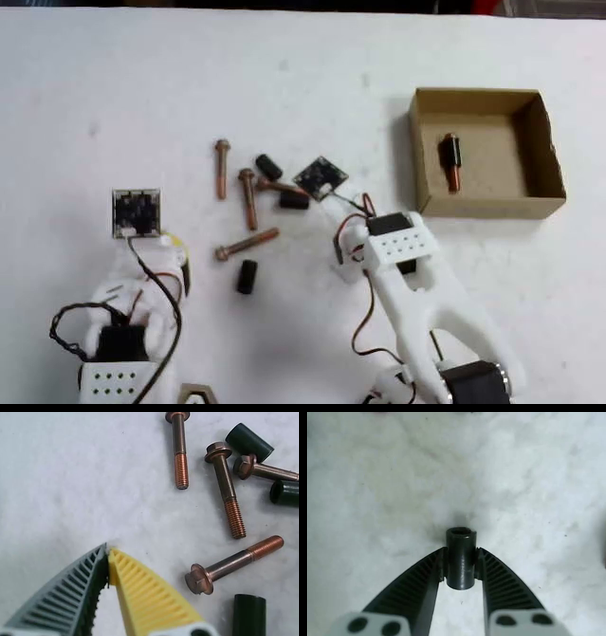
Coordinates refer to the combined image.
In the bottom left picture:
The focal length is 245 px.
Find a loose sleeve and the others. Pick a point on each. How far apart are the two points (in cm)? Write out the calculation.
Loose sleeve: pixel (285, 491), depth ≈ 16.6 cm
Others: pixel (179, 444), depth ≈ 18.3 cm
Gap across the image ≈ 7.6 cm
Depth gap = 18.3 − 16.6 = 1.7 cm
Distance = √(gap across the image² + depth gap²) = √(7.6² + 1.7²) = 7.8 cm
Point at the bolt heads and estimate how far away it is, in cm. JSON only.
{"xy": [245, 467], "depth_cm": 17.6}
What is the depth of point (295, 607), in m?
0.153
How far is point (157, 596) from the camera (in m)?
0.094
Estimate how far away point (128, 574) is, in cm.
10.8
